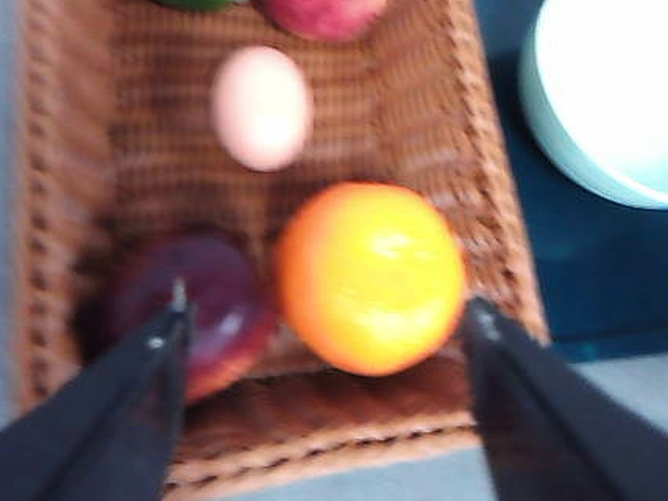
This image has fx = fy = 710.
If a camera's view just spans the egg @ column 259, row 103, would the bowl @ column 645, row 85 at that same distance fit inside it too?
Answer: no
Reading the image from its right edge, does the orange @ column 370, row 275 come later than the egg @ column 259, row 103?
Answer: no
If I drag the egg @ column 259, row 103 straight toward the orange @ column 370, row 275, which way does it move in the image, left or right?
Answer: right
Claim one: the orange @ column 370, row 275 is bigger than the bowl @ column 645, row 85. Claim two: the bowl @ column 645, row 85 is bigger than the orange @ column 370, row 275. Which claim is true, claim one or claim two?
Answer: claim two
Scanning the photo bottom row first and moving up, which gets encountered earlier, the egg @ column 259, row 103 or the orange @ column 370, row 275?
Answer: the orange
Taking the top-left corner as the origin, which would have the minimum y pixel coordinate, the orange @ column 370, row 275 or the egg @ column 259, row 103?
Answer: the egg
